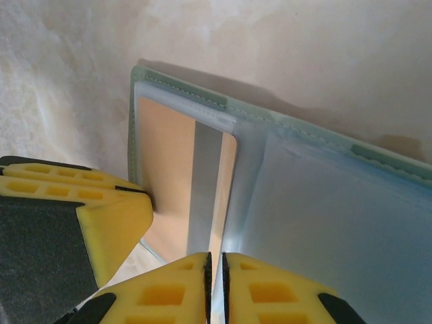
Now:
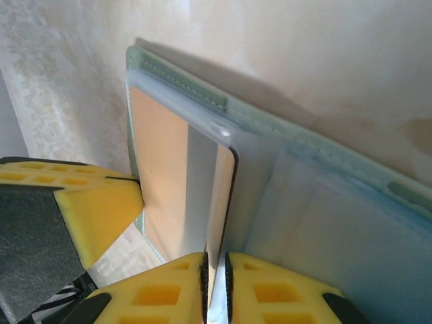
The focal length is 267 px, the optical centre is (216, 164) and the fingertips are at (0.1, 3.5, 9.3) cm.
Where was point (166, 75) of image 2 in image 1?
[171, 87]
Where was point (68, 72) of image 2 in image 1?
[65, 76]
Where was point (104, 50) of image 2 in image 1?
[112, 60]
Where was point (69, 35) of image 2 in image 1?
[71, 41]
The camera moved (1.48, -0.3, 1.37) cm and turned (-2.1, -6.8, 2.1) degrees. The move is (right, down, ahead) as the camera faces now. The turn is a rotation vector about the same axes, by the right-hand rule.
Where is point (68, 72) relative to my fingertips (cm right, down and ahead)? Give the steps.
In image 1: (65, 76)
Lens distortion: small
With the camera's turn undone = (65, 76) rotated by (2.1, 6.8, -2.1) degrees = (100, 75)
Parallax in x = 100 − 68 = 32 px
Pixels from centre = 100 − 216 = -116 px
Depth = (focal length × move right − pixels from centre × move ahead) / parallax = (267 × 1.48 − (-116) × 1.37) / 32 = (395.16 − (-158.92)) / 32 = 554.08 / 32 = 17.3 cm
Right of the camera ≈ -9.7 cm
Down from the camera ≈ -6.1 cm
Offset = (right, down, depth) − fingertips = (-9.7, -6.1, 17.3) − (0.1, 3.5, 9.3) = (-9.8, -9.6, 8.0) cm
Would the fingertips close on that exact spot? no
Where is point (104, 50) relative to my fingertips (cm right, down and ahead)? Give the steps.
In image 1: (112, 60)
Lens distortion: small
With the camera's turn undone = (112, 60) rotated by (2.1, 6.8, -2.1) degrees = (142, 56)
Parallax in x = 142 − 104 = 38 px
Pixels from centre = 142 − 216 = -74 px
Depth = (focal length × move right − pixels from centre × move ahead) / parallax = (267 × 1.48 − (-74) × 1.37) / 38 = (395.16 − (-101.38)) / 38 = 496.54 / 38 = 13.1 cm
Right of the camera = (x − centre x) × depth / focal length = (104 − 216) × 13.1 / 267 = -5.5 cm
Down from the camera = (y − centre y) × depth / focal length = (50 − 164) × 13.1 / 267 = -5.6 cm
Offset = (right, down, depth) − fingertips = (-5.5, -5.6, 13.1) − (0.1, 3.5, 9.3) = (-5.6, -9.1, 3.8) cm
Would the fingertips close on that exact spot? no
